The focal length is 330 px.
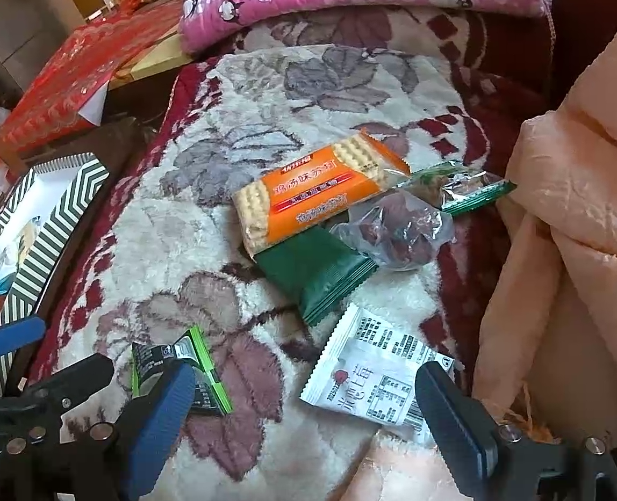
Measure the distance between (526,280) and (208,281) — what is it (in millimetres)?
219

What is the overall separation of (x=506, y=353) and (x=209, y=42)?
1.828 feet

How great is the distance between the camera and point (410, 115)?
316 millimetres

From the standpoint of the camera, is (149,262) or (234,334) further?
(149,262)

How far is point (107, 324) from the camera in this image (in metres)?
0.235

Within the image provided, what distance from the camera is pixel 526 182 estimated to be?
18.0 cm

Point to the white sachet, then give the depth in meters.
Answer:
(374, 371), 0.168 meters

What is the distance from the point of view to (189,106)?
0.405 meters

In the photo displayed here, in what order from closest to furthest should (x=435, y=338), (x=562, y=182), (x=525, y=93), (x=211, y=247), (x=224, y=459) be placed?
(x=562, y=182)
(x=224, y=459)
(x=435, y=338)
(x=211, y=247)
(x=525, y=93)

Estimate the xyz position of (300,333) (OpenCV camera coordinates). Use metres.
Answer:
(-0.005, 0.052, 0.204)

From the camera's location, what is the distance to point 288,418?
0.179 m

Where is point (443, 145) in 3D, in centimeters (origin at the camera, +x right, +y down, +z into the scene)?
(12.7, -10.1, 28.4)

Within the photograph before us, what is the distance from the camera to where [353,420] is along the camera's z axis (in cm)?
17.4

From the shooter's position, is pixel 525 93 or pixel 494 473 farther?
pixel 525 93

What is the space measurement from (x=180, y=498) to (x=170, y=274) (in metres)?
0.167

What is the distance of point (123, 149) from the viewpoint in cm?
38.4

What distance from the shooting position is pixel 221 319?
21.6 cm

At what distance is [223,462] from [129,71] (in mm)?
711
